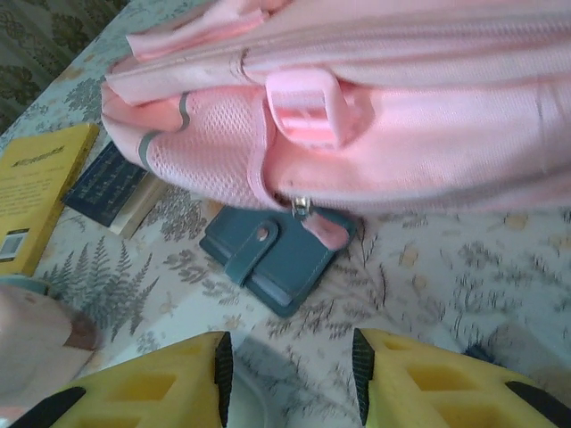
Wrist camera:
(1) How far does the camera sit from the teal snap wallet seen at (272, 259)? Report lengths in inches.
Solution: 9.7
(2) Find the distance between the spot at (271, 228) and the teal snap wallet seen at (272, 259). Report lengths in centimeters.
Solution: 2.3
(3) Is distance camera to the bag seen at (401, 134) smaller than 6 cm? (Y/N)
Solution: N
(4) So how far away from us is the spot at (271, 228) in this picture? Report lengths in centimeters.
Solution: 25.4
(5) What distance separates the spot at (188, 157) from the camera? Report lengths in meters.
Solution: 0.185
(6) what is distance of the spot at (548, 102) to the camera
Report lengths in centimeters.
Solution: 10.2
